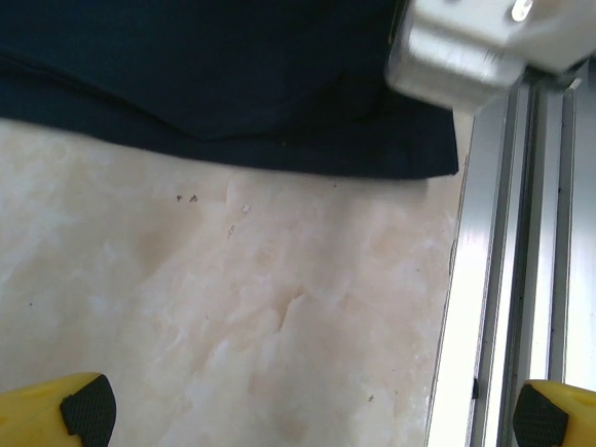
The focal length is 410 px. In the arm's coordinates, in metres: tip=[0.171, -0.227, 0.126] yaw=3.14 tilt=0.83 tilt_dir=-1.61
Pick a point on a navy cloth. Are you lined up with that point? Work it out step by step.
Navy cloth: at (270, 84)
Where the gripper would land if lowered straight down: (305, 404)
Gap right in the picture ≈ -0.023 m
Gap up in the picture ≈ 0.191 m
Picture right, in the arm's axes = (cos(yaw), sin(yaw)) = (cos(3.14), sin(3.14)) = (-1.000, 0.002)
Picture up, in the arm's axes = (-sin(yaw), cos(yaw)) = (-0.002, -1.000)
Move = gap right × picture right + gap up × picture up = -0.023 × (-1.000, 0.002) + 0.191 × (-0.002, -1.000) = (0.023, -0.191) m
Goal = tip + move = (0.171, -0.227) + (0.023, -0.191) = (0.194, -0.418) m
Distance to move = √(0.023² + (-0.191)²) = 0.192 m
Lined up (within 0.02 m)? 0.192 ≥ 0.02, so no
